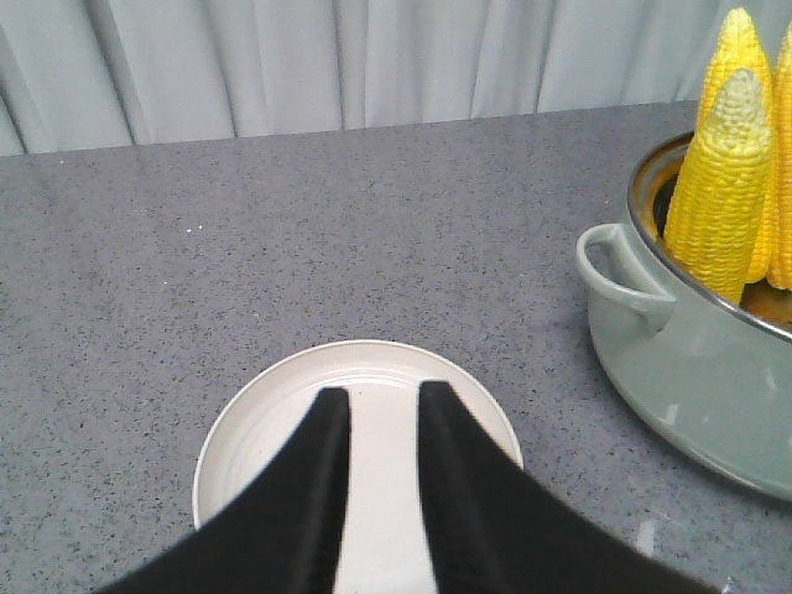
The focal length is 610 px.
Query: Relative to where the hand is now, is the corn at (719,192) left or right?
Result: right
Query: Where do I need to move, side to side and up and down, to be pointing at the white plate at (384,557) in cm? Round it.
Result: 0 cm to the right, 20 cm down
Query: find the forward offset of the white plate at (384,557) from the fingertips along the gripper's axis
Measure in cm. Round it.
Result: 16 cm
Query: How far does the TCP still need to travel forward to reach the level of the corn at (719,192) in cm? Round it.
Result: 21 cm
